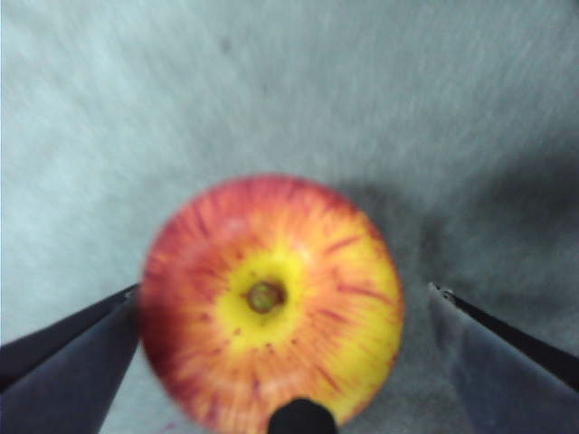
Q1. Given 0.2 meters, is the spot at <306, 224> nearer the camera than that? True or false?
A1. true

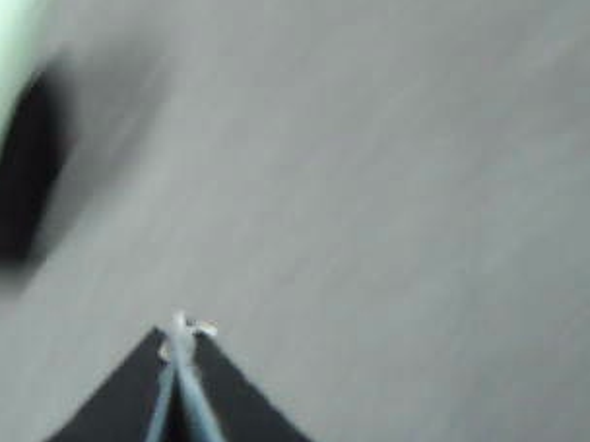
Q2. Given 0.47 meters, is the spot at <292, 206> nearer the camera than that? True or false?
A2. false

